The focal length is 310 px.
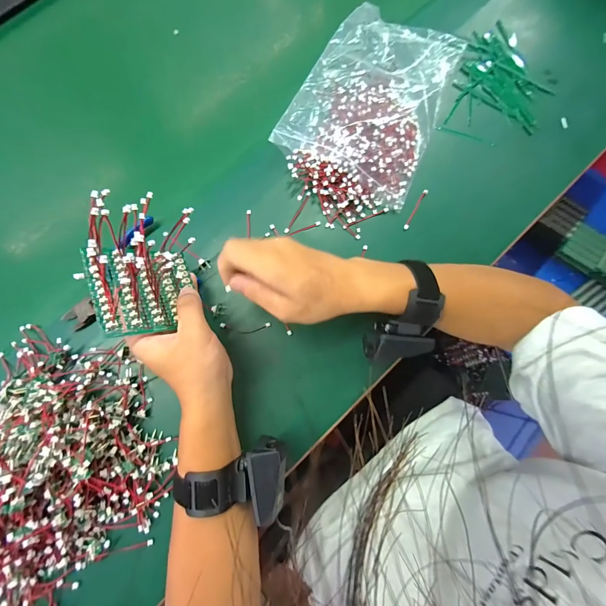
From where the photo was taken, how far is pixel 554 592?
193 mm

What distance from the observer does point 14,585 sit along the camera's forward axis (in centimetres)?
27.7

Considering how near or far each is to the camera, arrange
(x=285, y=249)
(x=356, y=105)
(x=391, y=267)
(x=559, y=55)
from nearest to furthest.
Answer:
(x=285, y=249) < (x=391, y=267) < (x=356, y=105) < (x=559, y=55)

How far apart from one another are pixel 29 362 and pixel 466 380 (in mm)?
859

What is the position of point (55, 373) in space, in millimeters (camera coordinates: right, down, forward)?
(-256, 73, 317)

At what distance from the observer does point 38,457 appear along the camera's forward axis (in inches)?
10.20

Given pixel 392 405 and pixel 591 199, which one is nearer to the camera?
pixel 392 405

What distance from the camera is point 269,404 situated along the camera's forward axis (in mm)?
337

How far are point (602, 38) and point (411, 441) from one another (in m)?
0.615

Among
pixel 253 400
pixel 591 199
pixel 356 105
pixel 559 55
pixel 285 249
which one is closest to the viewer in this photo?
pixel 285 249

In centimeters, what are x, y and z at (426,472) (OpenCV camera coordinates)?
(17.3, 23.7, 42.8)

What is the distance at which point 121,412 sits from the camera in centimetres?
31.0

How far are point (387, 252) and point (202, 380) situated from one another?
10.22 inches

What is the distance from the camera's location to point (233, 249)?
0.244 m

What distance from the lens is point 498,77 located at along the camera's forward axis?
1.300 ft

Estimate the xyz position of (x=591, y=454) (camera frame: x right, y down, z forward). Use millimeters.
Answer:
(224, 118, 237)

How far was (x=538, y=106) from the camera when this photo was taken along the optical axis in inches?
15.34

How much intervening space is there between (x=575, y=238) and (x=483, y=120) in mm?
500

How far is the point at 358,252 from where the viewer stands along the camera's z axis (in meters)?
0.361

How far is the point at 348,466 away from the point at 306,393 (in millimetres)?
197

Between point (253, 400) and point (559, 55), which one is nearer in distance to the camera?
point (253, 400)

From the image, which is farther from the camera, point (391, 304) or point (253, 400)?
point (253, 400)

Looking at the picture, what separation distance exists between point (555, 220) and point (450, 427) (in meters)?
0.577
